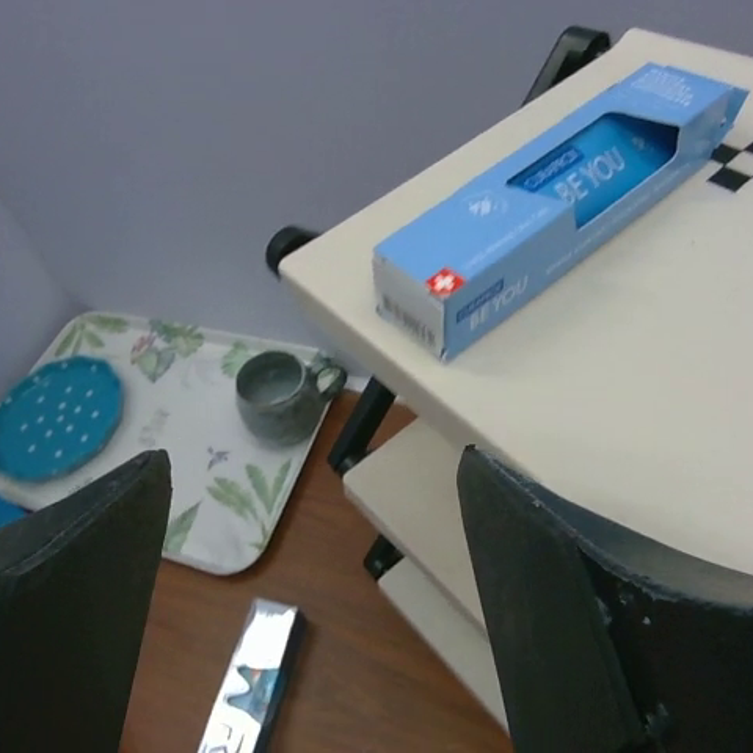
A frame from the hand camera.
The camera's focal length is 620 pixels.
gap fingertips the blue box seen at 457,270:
0.09 m
